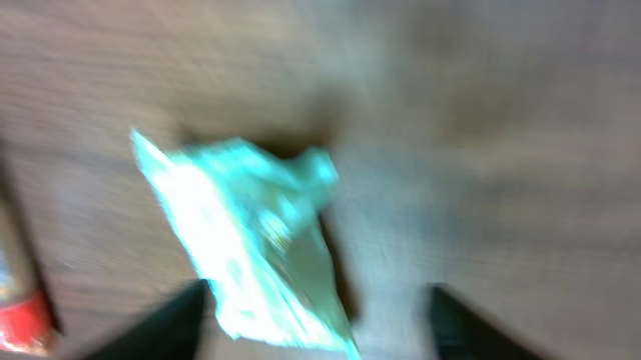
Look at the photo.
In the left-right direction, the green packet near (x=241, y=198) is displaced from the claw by 1.0in to the left.
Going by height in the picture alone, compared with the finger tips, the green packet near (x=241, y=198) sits higher.
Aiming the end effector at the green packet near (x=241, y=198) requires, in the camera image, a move up.
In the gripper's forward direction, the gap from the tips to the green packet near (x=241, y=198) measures 1.0in.
